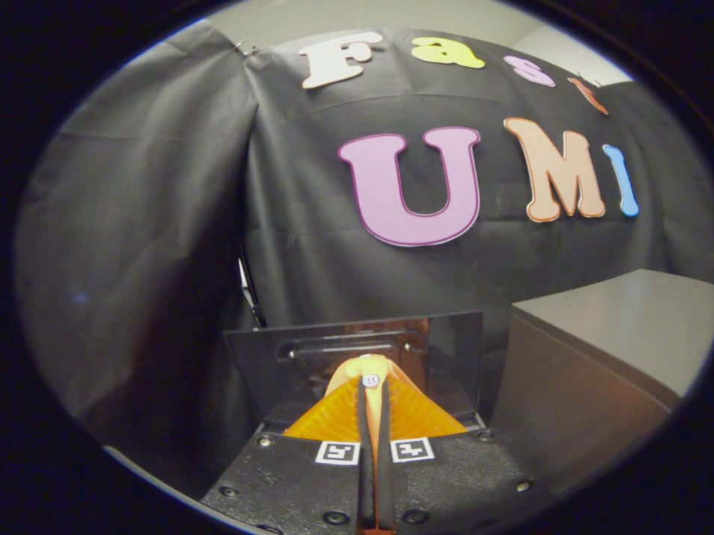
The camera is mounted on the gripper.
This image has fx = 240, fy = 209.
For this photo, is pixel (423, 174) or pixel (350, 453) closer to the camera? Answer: Pixel (350, 453), I think.
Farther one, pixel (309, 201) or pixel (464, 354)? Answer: It would be pixel (309, 201).
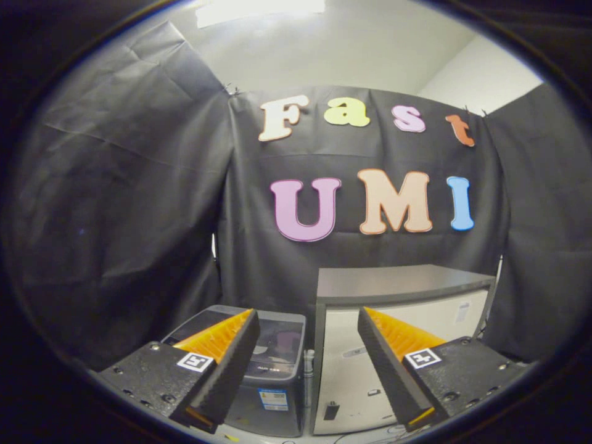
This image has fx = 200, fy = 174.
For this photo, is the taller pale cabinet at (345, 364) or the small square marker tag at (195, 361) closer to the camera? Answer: The small square marker tag, I think.
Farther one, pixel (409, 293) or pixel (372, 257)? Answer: It would be pixel (372, 257).
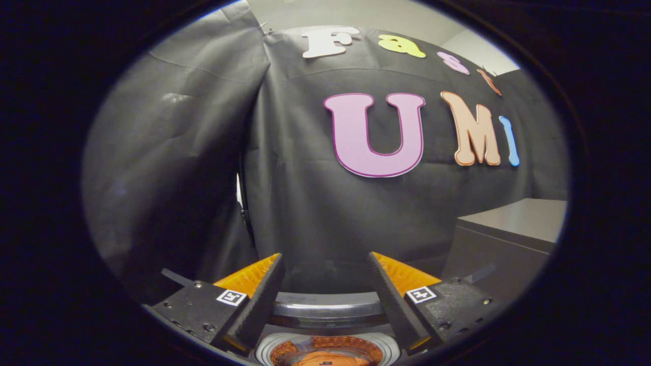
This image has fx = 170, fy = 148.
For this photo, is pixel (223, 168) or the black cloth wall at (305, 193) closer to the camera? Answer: Pixel (223, 168), I think.
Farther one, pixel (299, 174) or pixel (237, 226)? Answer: It would be pixel (299, 174).
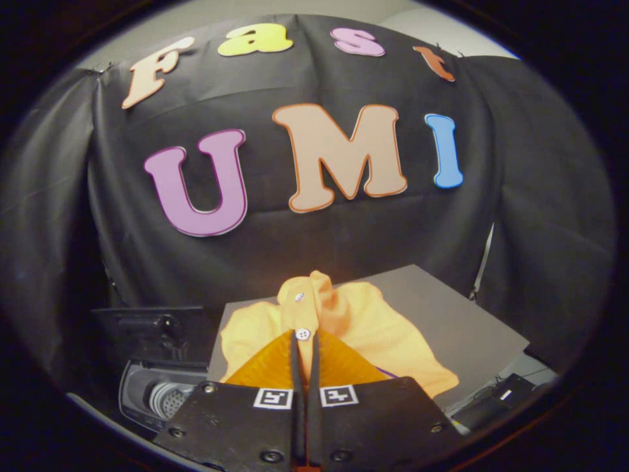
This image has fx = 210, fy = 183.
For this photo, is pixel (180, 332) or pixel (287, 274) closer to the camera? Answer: Pixel (180, 332), I think.
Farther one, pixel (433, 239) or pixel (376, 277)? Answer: It would be pixel (433, 239).
